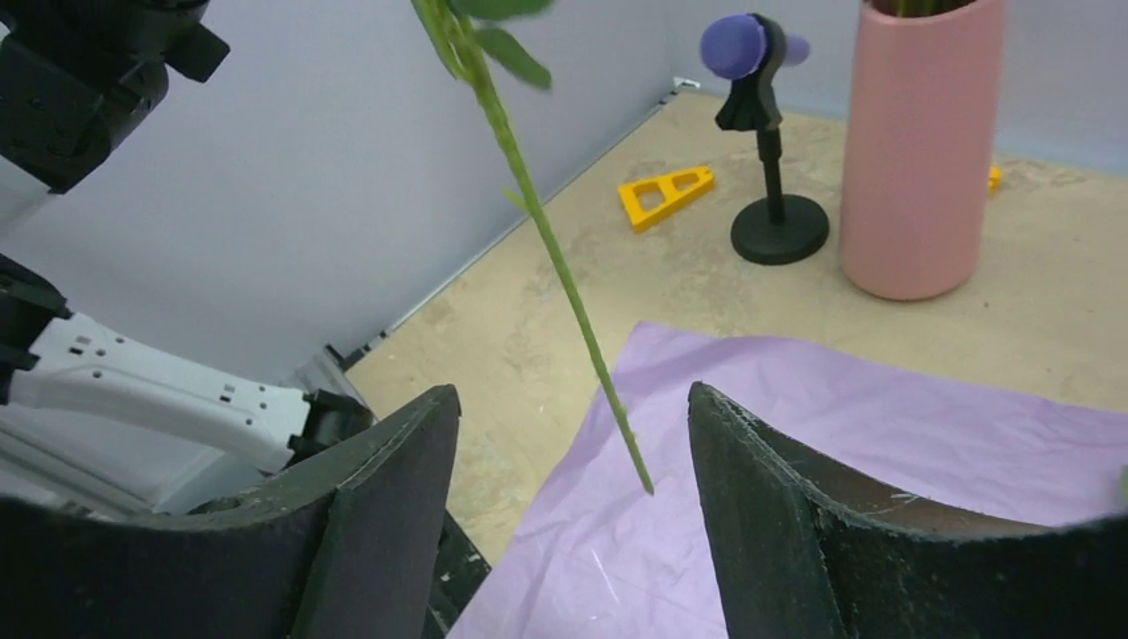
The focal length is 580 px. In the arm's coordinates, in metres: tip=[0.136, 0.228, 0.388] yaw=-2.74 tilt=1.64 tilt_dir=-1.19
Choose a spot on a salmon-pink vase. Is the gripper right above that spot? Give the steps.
Salmon-pink vase: pixel (918, 147)
Where the gripper would land: below the image
Gap right in the image ≈ 0.227 m
Gap up in the image ≈ 0.333 m
Image right, in the arm's axes = (cos(yaw), sin(yaw)) = (cos(-2.74), sin(-2.74)) = (-0.920, -0.391)
Image up, in the arm's axes = (-sin(yaw), cos(yaw)) = (0.391, -0.920)
Move = gap right · image right + gap up · image up = 0.227 · (-0.920, -0.391) + 0.333 · (0.391, -0.920) = (-0.079, -0.395) m
New position = tip + move = (0.136, 0.228) + (-0.079, -0.395) = (0.057, -0.167) m
Distance to move = √((-0.079)² + (-0.395)²) = 0.403 m
Lined up (within 0.02 m)? 0.403 ≥ 0.02, so no
